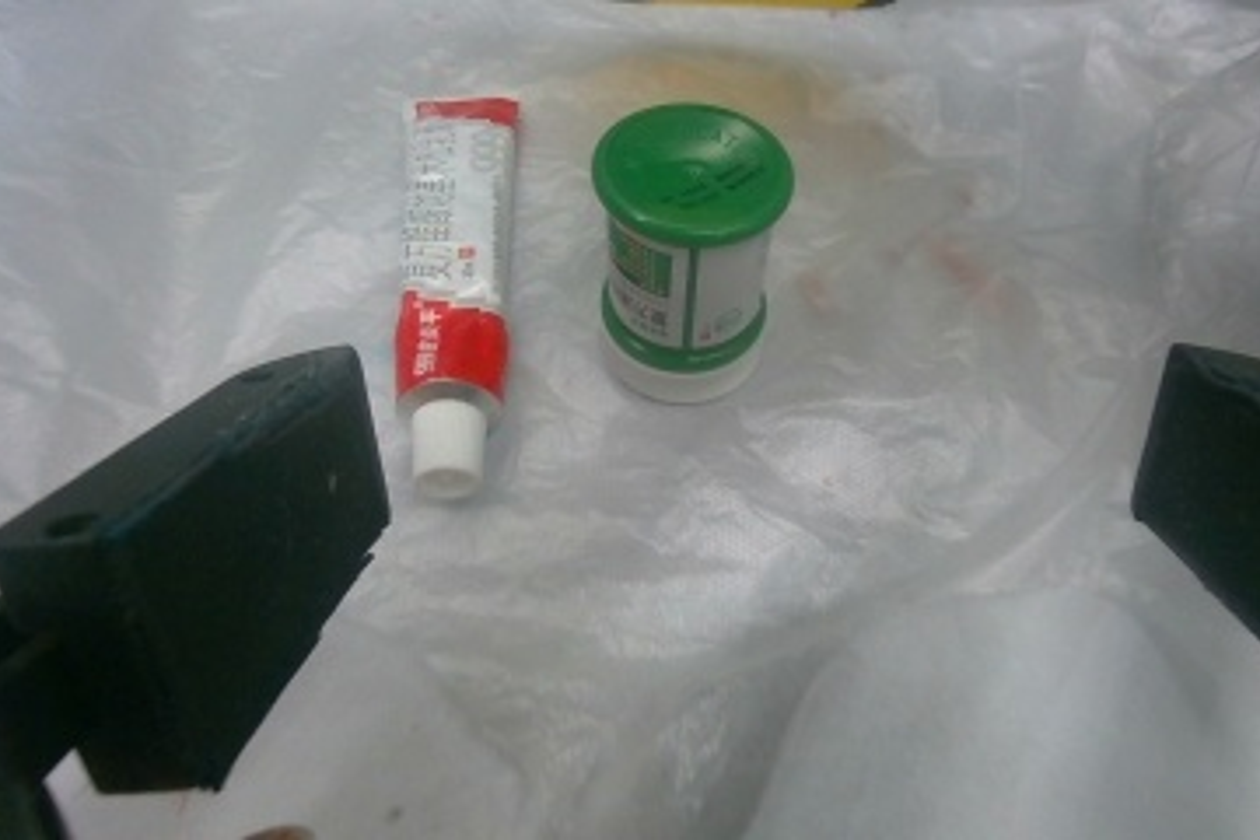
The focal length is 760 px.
I'm about to grab the red-and-white tube near (460, 131). How wide is it? Answer in a sentence.
In reality, the red-and-white tube near (460, 131) is 2.2 cm wide.
How far from the camera would you say the red-and-white tube near (460, 131) is? Answer in a sentence.
The camera sees the red-and-white tube near (460, 131) at a depth of 21.0 cm.
